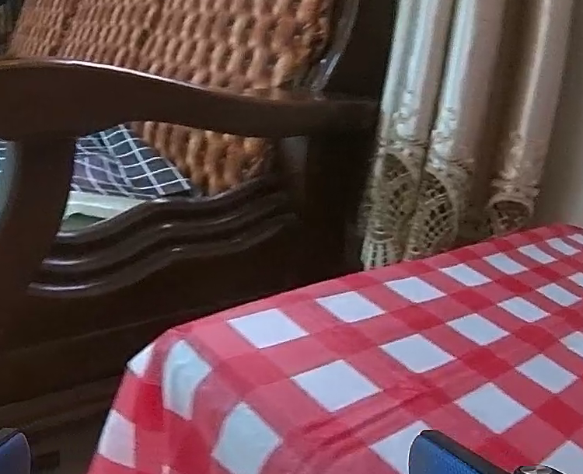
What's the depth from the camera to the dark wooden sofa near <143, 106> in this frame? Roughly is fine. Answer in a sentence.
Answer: In this image, the depth of the dark wooden sofa near <143, 106> is roughly 0.54 m.
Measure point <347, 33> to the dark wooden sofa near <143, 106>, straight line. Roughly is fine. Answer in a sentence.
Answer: Point <347, 33> and the dark wooden sofa near <143, 106> sit about 0.33 m from each other.
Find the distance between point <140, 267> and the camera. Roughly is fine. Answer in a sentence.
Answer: Looking through the camera, point <140, 267> is about 0.63 m away.
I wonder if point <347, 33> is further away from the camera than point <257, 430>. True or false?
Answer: true
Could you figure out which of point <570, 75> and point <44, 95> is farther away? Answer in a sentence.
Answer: Depth comparison of point <570, 75> and point <44, 95>: the farther is point <570, 75>.
